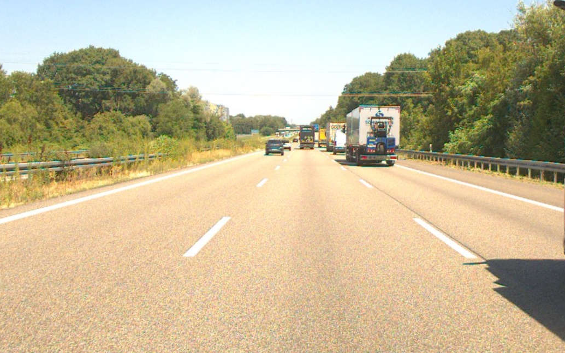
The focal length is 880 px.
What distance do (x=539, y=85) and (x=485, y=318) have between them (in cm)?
4188

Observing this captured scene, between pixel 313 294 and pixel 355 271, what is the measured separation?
5.13 ft

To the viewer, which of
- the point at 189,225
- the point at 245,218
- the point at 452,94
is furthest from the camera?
the point at 452,94

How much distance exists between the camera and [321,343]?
6.77 m

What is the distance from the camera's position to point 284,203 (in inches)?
857

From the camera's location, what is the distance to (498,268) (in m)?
10.6

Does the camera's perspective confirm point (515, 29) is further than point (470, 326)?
Yes

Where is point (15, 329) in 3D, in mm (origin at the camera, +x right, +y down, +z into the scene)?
(-2163, 1180, 7330)

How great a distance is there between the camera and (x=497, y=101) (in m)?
53.2

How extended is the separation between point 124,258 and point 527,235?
22.1ft

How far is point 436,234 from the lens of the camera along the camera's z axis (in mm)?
14483

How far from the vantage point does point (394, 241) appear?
13712 millimetres

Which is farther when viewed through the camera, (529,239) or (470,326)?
(529,239)

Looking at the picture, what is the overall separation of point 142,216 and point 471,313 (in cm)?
1080

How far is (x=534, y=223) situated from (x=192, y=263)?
820cm

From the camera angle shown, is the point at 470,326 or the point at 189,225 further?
the point at 189,225

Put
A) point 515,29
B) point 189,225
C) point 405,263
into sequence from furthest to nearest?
point 515,29 > point 189,225 > point 405,263

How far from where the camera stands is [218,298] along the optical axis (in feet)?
28.8

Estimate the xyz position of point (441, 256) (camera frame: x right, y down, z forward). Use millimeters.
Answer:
(2138, 1024, 11776)

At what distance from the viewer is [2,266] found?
10.8 meters

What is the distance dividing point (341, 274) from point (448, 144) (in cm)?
6139

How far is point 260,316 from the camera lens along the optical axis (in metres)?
7.87

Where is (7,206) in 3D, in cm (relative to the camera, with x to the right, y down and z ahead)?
(-629, 65, 2063)
